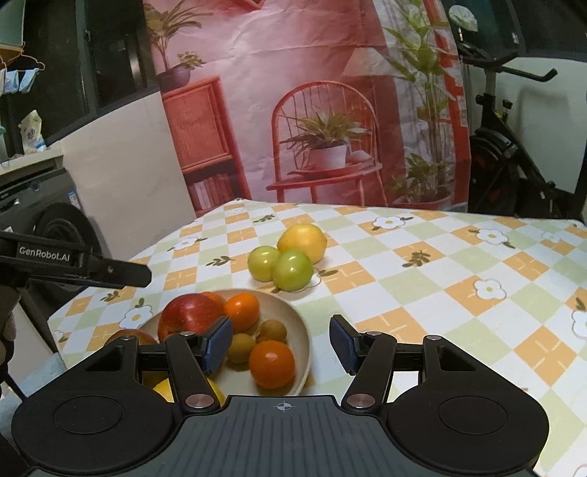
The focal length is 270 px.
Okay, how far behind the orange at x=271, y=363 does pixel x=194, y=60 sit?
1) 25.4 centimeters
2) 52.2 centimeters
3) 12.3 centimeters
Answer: 2
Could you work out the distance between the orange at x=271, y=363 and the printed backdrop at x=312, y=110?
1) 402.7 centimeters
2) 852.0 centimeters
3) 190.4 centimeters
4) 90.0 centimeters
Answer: 4
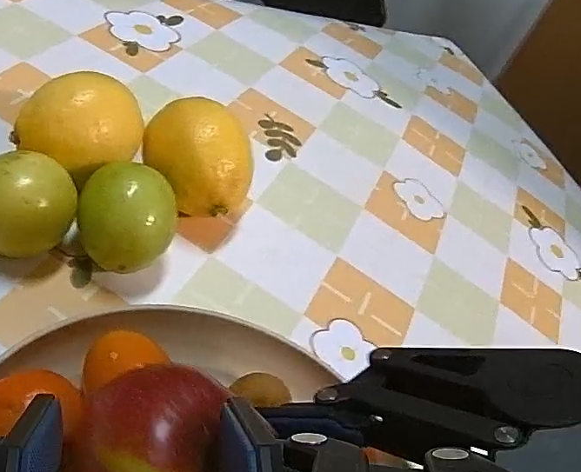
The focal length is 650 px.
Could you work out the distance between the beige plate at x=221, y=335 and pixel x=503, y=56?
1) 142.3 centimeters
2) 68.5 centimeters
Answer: 1
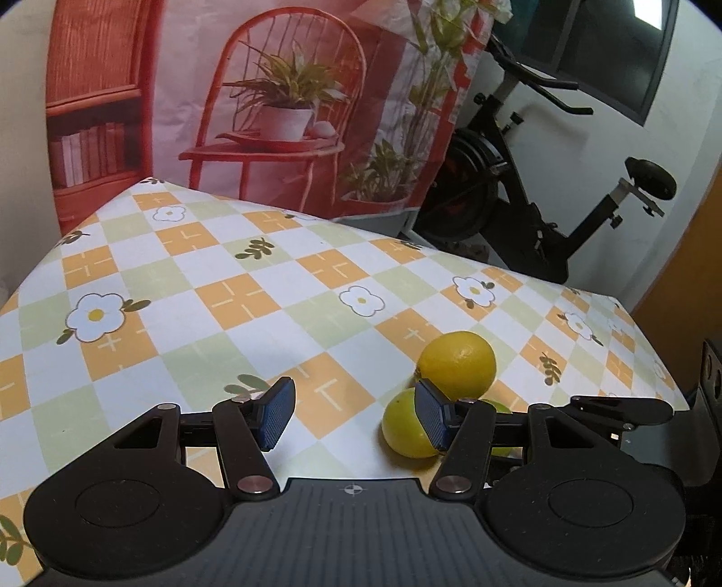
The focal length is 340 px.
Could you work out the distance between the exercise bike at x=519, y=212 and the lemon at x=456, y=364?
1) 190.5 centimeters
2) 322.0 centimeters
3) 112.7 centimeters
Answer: 3
